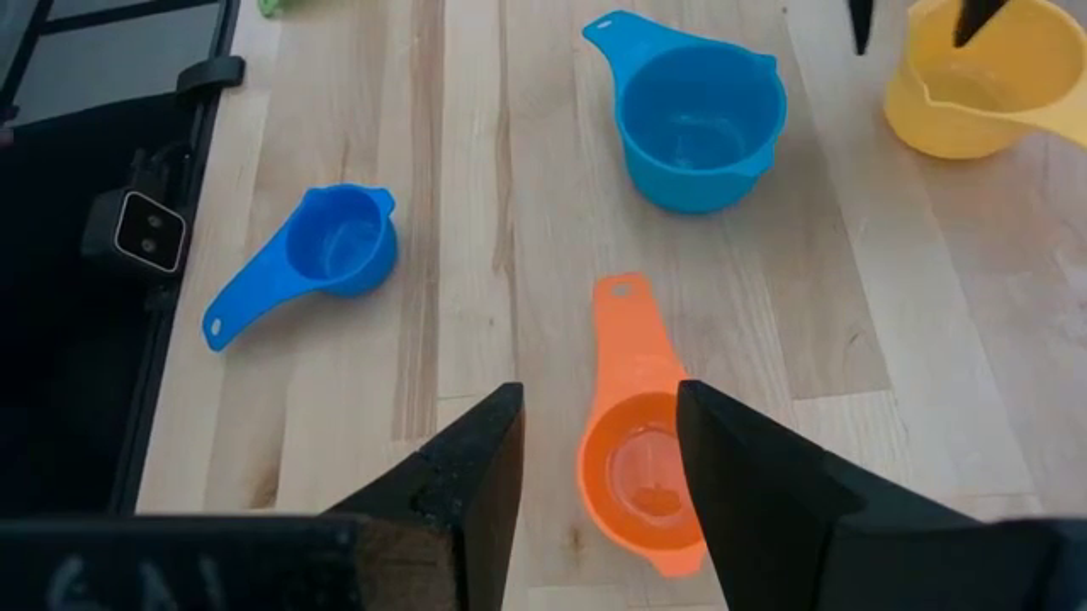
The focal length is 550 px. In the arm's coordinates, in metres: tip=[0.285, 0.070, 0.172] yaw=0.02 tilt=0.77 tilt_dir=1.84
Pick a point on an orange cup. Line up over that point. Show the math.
Orange cup: pixel (632, 482)
Spot straight below the gripper: (649, 476)
Error right in the picture: about -0.008 m
Error up in the picture: about -0.003 m
Picture right, in the arm's axes = (cos(yaw), sin(yaw)) = (cos(0.02), sin(0.02)) = (1.000, 0.020)
Picture up, in the arm's axes = (-sin(yaw), cos(yaw)) = (-0.020, 1.000)
Move = error right * picture right + error up * picture up = -0.008 * (1.000, 0.020) + (-0.003) * (-0.020, 1.000) = (-0.008, -0.003) m
New position = tip + move = (0.285, 0.070) + (-0.008, -0.003) = (0.277, 0.067) m
Length of the move = sqrt((-0.008)^2 + (-0.003)^2) = 0.009 m
Lined up before the move (within 0.02 m)? 0.009 < 0.02, so yes
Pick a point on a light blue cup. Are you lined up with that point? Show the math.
Light blue cup: pixel (700, 92)
Spot straight below the gripper: (649, 476)
Error right in the picture: about 0.043 m
Error up in the picture: about 0.207 m
Picture right, in the arm's axes = (cos(yaw), sin(yaw)) = (cos(0.02), sin(0.02)) = (1.000, 0.020)
Picture up, in the arm's axes = (-sin(yaw), cos(yaw)) = (-0.020, 1.000)
Move = error right * picture right + error up * picture up = 0.043 * (1.000, 0.020) + 0.207 * (-0.020, 1.000) = (0.039, 0.208) m
New position = tip + move = (0.285, 0.070) + (0.039, 0.208) = (0.324, 0.278) m
Length of the move = sqrt(0.039^2 + 0.208^2) = 0.212 m
Lined up (within 0.02 m)? 0.212 >= 0.02, so no
